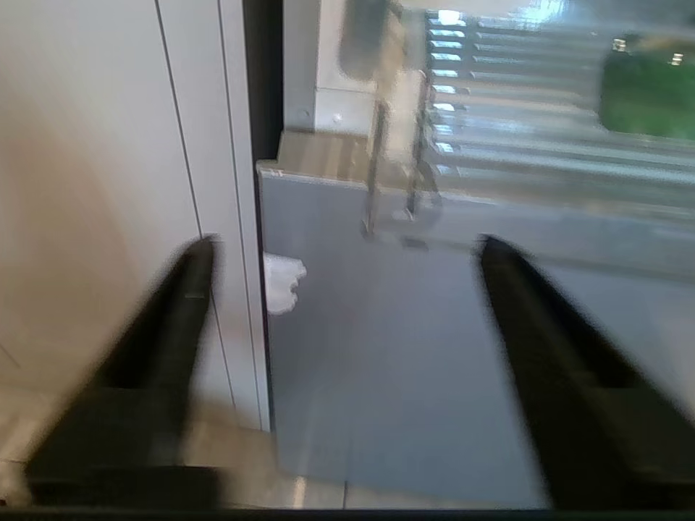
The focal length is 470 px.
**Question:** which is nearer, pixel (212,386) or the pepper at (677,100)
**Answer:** the pepper at (677,100)

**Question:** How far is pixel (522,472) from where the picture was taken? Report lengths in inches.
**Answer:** 30.5 in

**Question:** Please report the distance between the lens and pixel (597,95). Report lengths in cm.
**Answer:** 36.0 cm

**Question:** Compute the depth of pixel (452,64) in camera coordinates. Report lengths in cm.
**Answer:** 35.4 cm

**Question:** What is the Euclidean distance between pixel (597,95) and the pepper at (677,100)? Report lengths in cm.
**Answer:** 5.3 cm

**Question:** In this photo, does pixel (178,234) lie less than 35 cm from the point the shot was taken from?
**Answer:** nope

